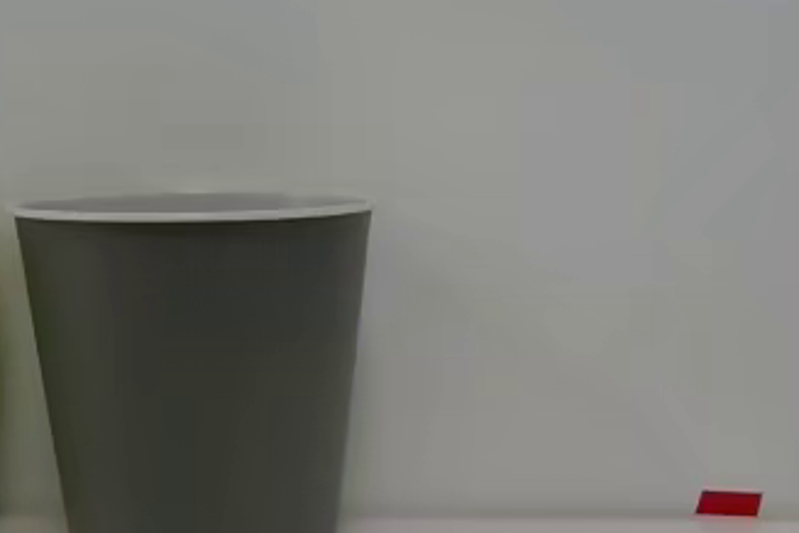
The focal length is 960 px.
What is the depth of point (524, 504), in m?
0.699
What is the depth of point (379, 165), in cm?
62.8
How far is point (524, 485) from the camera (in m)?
0.695
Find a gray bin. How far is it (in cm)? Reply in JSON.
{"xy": [199, 399], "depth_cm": 48.4}
